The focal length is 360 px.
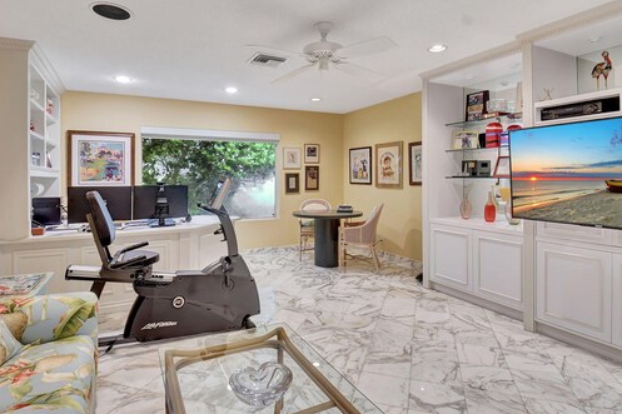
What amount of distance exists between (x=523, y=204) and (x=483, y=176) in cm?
102

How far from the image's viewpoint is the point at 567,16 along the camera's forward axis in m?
2.57

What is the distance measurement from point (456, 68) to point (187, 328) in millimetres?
3513

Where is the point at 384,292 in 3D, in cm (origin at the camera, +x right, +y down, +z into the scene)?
(83, 94, 413)

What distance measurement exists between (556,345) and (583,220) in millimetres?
1015

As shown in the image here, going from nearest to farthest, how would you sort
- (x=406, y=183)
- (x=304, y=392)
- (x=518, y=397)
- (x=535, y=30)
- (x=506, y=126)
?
(x=304, y=392)
(x=518, y=397)
(x=535, y=30)
(x=506, y=126)
(x=406, y=183)

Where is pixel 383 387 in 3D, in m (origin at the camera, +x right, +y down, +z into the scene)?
(0.45, 1.10, 2.32)

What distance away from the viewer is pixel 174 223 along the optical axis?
13.0 feet

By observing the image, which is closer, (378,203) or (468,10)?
(468,10)

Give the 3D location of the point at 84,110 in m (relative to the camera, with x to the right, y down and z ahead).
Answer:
(-3.02, -1.29, 4.78)

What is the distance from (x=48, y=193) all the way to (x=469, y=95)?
528cm

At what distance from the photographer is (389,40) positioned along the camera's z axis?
241 centimetres

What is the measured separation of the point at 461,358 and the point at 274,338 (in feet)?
4.80

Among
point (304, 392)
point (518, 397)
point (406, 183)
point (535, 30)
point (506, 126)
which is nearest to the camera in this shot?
point (304, 392)

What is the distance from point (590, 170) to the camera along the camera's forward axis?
8.04ft

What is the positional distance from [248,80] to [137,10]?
1.88 meters

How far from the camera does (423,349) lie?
280 cm

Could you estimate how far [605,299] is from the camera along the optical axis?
2.61 meters

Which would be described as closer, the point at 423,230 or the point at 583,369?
the point at 583,369

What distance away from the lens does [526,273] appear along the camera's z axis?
3.10m

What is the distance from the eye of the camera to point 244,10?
2.46 m

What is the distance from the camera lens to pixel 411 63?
365 centimetres

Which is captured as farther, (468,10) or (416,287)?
(416,287)
